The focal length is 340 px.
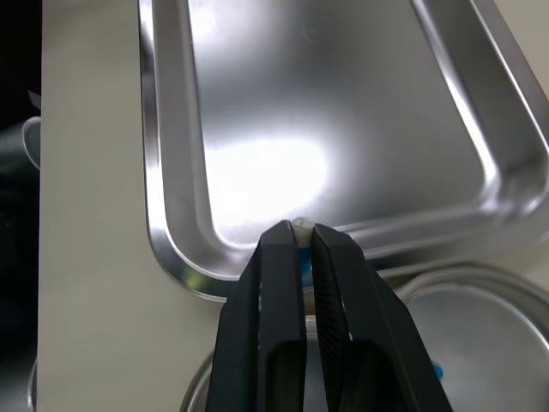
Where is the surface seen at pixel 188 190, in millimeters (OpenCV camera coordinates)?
(-48, -11, 195)

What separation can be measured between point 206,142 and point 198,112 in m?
0.02

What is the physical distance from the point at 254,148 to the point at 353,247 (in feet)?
0.45

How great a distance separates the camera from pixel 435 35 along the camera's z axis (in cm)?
22.0

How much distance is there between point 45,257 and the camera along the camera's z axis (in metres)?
0.20

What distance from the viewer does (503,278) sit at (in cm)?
15.9

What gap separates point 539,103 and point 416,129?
63 millimetres

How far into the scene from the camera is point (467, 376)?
0.15 meters

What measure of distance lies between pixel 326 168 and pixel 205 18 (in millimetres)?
149

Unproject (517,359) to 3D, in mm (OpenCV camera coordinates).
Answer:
(118, 71, 155)

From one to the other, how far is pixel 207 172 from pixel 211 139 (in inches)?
0.90

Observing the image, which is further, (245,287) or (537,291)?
(537,291)

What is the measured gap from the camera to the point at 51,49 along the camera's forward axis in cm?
24.9

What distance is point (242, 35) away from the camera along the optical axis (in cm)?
23.5

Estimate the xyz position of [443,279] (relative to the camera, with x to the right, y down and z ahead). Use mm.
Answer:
(85, 34, 162)

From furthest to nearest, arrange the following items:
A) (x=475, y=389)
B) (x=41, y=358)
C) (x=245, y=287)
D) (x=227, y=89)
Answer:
(x=227, y=89) > (x=41, y=358) > (x=475, y=389) > (x=245, y=287)

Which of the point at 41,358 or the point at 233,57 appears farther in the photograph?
the point at 233,57

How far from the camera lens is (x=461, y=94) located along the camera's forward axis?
0.20 meters

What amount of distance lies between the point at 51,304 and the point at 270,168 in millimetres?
147

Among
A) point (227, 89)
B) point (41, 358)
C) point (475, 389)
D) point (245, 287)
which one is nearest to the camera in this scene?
point (245, 287)

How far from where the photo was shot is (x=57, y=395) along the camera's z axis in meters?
0.17

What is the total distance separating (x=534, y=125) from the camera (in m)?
0.17

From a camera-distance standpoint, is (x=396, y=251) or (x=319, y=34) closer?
(x=396, y=251)
